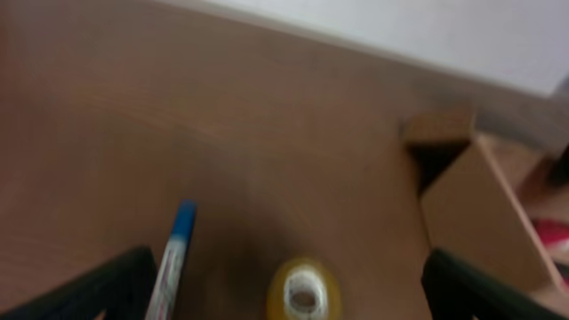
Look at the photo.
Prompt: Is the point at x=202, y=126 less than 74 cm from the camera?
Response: yes

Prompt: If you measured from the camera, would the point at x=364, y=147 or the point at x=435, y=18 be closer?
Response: point at x=364, y=147

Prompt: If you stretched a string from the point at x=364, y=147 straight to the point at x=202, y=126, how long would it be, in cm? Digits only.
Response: 20.6

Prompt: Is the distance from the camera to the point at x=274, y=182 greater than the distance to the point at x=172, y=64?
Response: no

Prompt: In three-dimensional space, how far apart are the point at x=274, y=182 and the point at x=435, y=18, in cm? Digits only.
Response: 45.4

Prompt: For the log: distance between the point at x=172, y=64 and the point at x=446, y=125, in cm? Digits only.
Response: 35.7

